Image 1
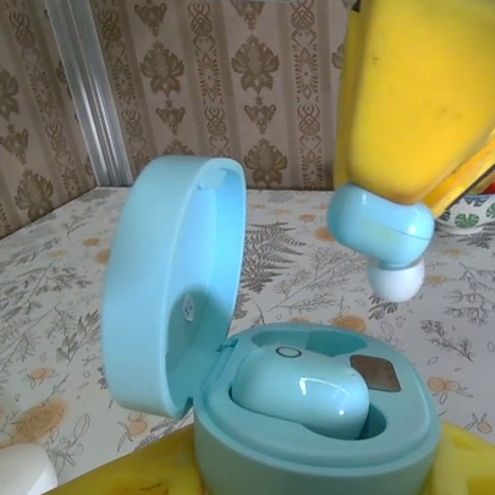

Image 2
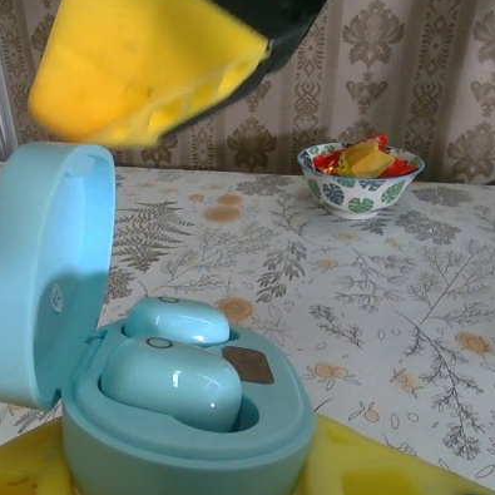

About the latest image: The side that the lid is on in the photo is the left.
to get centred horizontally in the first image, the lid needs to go right.
